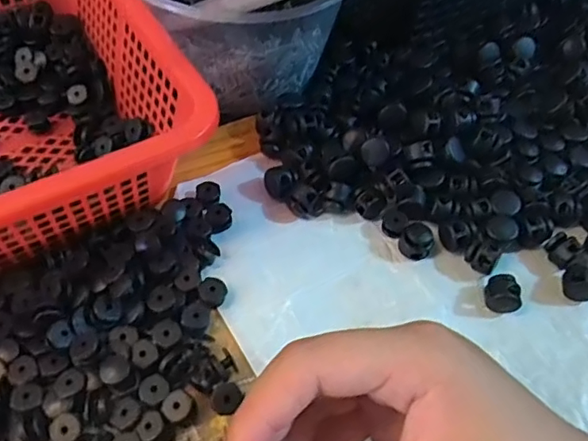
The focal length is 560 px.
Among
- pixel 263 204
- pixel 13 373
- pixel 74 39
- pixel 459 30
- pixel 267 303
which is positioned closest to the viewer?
pixel 13 373

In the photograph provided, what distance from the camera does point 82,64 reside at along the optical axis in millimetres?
341

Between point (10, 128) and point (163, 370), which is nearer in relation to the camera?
point (163, 370)

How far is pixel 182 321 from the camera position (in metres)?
0.262

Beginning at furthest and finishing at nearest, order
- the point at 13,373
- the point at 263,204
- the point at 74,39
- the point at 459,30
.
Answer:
the point at 459,30
the point at 74,39
the point at 263,204
the point at 13,373

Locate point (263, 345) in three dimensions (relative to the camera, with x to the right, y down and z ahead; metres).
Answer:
(-0.015, 0.059, 0.266)

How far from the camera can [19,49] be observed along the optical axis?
0.348 meters

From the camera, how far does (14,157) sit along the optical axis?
1.061 ft

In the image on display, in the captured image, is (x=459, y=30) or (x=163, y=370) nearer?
(x=163, y=370)

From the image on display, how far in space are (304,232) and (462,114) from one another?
0.112 meters

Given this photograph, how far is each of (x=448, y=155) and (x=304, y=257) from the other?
0.097 m

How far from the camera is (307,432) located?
0.200 meters

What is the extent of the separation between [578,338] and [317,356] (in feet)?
0.563

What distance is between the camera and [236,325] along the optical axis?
0.892ft

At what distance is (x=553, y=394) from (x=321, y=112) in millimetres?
197

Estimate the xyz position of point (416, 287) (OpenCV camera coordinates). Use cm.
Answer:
(6.3, 3.4, 29.1)

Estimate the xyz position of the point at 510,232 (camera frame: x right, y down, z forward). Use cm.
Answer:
(11.2, 0.6, 29.4)

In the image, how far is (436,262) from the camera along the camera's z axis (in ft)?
0.979

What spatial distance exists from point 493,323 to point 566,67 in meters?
0.190

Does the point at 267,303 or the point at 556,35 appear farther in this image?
the point at 556,35

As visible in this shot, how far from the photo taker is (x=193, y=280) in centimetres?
27.6

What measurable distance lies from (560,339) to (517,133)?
0.405 feet

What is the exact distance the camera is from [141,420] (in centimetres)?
23.5
